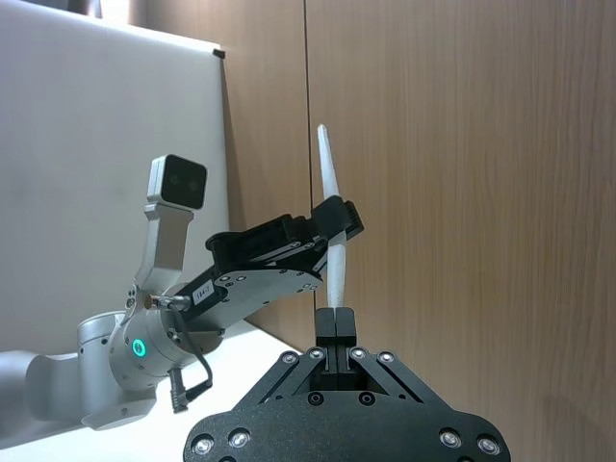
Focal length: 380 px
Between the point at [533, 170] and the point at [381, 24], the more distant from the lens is the point at [381, 24].
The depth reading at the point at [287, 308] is 31.3 in.
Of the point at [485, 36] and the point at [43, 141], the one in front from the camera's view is the point at [485, 36].
